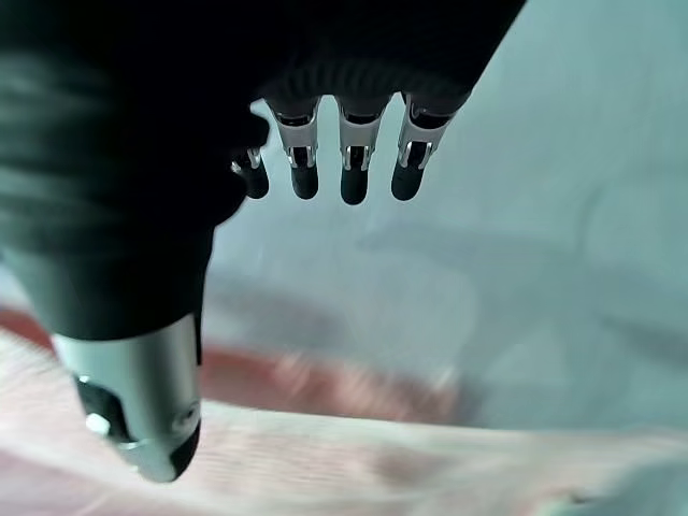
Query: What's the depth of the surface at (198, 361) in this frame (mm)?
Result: 82
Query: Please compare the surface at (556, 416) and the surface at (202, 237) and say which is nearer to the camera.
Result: surface at (202, 237)
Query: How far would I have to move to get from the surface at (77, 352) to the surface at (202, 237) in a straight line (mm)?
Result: 29
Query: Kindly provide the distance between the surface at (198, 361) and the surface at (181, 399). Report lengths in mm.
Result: 9
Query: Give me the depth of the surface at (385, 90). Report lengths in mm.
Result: 82
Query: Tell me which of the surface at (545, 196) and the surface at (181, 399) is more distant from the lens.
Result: surface at (545, 196)
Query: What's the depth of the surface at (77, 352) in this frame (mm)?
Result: 60
